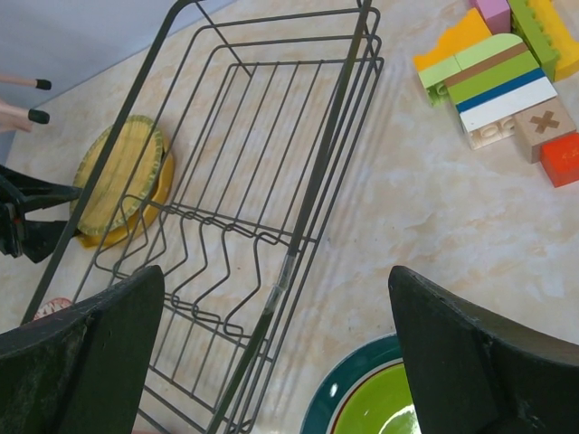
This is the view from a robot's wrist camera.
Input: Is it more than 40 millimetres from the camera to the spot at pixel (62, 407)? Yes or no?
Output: yes
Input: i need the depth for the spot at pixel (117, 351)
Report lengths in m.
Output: 0.104 metres.
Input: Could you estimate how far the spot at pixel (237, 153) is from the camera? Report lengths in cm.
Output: About 47.0 centimetres.
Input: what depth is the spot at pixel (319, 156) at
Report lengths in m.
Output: 0.278 metres, roughly.
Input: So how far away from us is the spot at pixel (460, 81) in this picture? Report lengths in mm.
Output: 324 millimetres or so.
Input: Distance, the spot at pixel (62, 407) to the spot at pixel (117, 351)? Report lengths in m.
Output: Somewhere around 0.025 metres.
